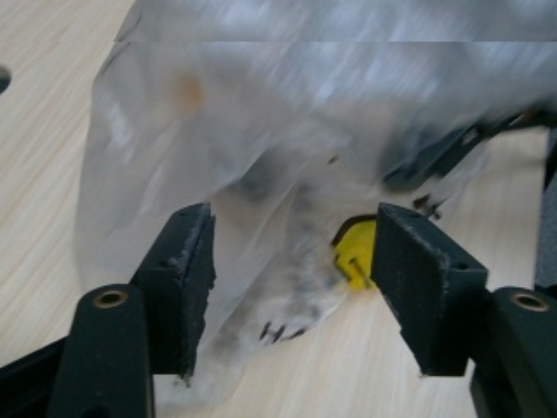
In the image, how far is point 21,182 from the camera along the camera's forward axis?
30.8 centimetres

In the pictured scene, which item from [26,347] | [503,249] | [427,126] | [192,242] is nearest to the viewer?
[192,242]

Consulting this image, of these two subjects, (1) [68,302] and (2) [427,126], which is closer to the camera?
(2) [427,126]

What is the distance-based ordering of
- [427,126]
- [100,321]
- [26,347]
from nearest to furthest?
1. [100,321]
2. [427,126]
3. [26,347]

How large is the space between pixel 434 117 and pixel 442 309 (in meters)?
0.103

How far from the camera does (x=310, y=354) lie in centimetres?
26.3

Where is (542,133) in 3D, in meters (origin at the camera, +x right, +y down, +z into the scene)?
(0.241, -0.070, 0.355)

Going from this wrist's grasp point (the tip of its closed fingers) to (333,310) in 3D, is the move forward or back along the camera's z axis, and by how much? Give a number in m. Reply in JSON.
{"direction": "forward", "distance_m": 0.158}

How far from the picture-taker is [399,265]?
0.091 m

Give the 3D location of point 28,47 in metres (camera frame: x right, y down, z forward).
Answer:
(-0.258, -0.166, 0.375)

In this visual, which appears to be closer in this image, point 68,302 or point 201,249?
point 201,249

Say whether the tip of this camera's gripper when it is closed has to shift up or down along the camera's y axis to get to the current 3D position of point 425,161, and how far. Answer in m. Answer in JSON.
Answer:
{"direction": "up", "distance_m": 0.027}

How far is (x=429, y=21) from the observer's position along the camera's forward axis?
15.4 centimetres

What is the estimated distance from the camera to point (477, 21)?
151 mm

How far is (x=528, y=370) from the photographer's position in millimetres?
55

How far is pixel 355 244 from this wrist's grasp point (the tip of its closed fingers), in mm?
157

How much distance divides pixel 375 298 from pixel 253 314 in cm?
9.0

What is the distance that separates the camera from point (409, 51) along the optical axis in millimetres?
151

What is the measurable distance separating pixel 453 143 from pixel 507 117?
2.1 centimetres

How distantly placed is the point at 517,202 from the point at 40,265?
38.6 centimetres

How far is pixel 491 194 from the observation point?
0.325m

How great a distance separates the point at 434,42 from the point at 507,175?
23.1 centimetres

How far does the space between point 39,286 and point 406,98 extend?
278 millimetres

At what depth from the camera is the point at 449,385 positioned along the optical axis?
25.9cm

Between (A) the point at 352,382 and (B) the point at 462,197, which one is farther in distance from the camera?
(B) the point at 462,197

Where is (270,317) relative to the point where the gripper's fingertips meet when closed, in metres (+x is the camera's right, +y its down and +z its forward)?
(-0.010, 0.069, 0.152)

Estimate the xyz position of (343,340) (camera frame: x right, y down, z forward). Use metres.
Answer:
(0.046, 0.092, 0.268)
